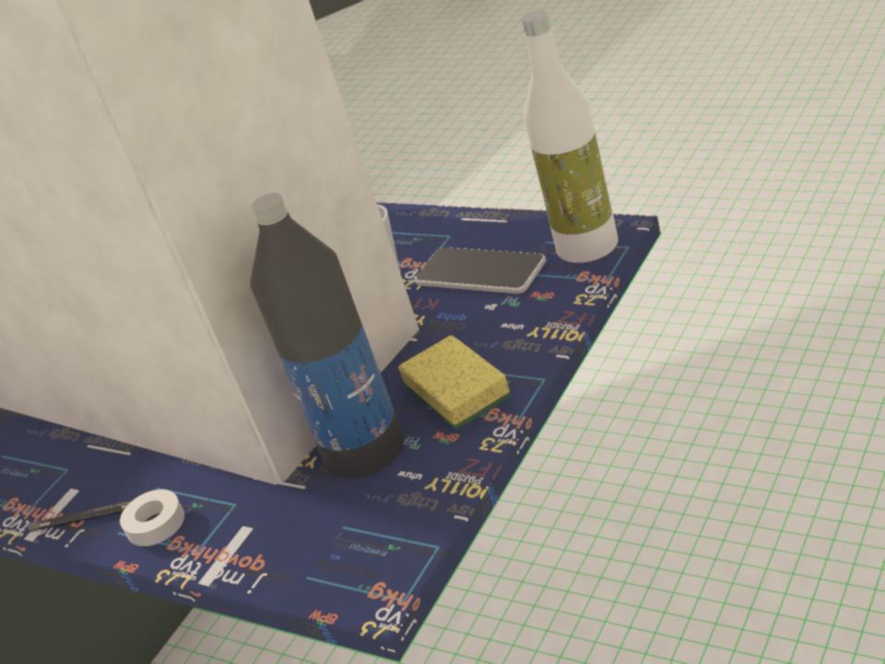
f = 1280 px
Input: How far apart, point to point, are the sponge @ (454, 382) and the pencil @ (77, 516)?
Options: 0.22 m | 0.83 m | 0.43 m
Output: 0.43 m
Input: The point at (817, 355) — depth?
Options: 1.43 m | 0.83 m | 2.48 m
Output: 2.48 m
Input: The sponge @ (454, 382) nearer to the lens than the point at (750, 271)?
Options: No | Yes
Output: Yes
